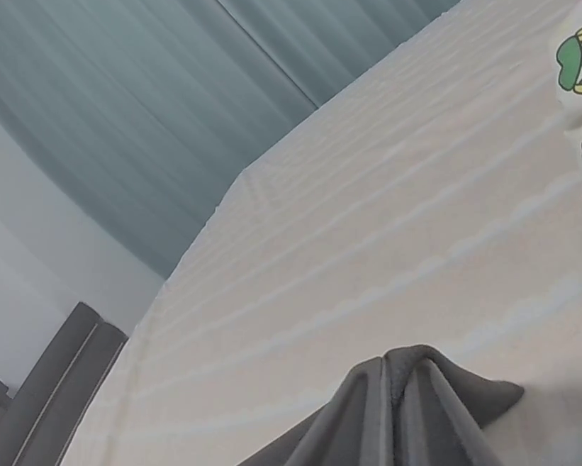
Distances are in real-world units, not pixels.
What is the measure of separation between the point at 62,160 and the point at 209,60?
1.216 m

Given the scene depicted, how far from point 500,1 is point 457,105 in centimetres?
41.6

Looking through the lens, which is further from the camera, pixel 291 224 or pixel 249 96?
pixel 249 96

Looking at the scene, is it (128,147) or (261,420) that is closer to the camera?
(261,420)

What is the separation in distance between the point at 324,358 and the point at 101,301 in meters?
2.252

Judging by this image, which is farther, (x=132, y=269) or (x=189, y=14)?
(x=132, y=269)

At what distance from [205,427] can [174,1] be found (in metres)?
1.655

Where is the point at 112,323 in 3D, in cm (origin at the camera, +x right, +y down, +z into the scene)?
(-104.6, 53.8, 212.6)

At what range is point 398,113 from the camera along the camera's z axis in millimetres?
548

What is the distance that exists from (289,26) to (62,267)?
1844mm

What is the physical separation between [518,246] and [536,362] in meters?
0.081

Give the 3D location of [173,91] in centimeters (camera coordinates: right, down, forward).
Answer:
(-59.5, -66.0, 172.1)

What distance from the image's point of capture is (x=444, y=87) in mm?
474

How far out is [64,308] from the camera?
2050mm

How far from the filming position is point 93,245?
7.506 ft

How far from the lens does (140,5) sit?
57.90 inches

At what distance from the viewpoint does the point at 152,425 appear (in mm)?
467

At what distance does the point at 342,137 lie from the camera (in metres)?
0.704

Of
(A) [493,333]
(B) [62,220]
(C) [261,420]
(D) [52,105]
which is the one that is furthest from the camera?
(B) [62,220]

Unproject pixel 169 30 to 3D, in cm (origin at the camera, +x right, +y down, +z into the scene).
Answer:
(-59.0, -88.2, 152.6)

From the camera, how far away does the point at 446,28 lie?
73.3cm

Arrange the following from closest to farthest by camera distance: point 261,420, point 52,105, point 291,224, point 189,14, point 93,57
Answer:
1. point 261,420
2. point 291,224
3. point 189,14
4. point 93,57
5. point 52,105

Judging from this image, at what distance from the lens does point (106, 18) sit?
5.026ft
